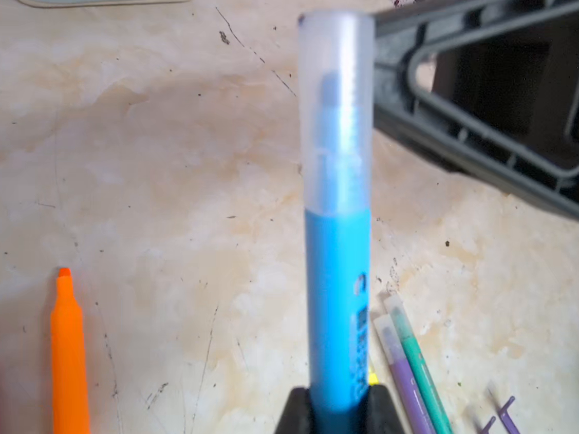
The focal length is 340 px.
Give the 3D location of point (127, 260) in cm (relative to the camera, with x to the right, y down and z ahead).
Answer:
(-11.1, 2.8, 26.1)

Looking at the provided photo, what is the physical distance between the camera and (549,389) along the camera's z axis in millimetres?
318

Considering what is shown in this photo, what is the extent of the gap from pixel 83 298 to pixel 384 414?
8.75 inches

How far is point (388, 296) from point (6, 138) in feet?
1.047

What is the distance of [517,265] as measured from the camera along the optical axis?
38.9cm

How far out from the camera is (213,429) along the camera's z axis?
227mm

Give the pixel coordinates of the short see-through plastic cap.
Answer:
(336, 119)

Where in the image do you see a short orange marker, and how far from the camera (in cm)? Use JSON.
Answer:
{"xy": [69, 386], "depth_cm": 21.0}

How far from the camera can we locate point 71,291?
0.236 m

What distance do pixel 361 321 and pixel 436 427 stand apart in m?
0.246

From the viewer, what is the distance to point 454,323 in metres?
0.321

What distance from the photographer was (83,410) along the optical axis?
0.208m

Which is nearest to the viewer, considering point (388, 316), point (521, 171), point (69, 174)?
point (521, 171)

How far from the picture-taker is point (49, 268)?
0.245 m

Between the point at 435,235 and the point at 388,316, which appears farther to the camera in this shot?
the point at 435,235

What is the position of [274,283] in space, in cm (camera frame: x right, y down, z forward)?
(-1.0, 5.0, 28.5)

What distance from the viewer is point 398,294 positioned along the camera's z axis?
1.039ft

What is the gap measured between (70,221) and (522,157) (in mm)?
277

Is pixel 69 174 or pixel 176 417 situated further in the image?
pixel 69 174
